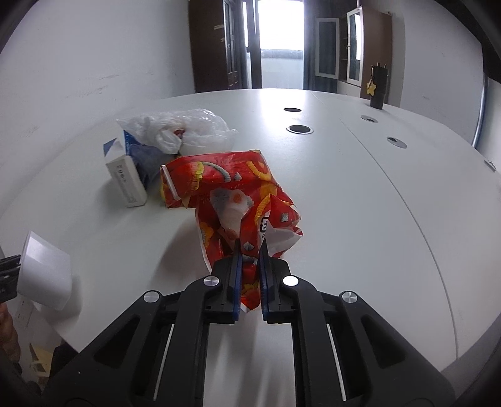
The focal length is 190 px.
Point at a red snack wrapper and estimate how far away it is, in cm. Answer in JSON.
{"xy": [234, 193], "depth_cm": 12.3}
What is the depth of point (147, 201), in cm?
24.3
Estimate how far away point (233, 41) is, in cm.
192.5
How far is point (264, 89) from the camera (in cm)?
90.8
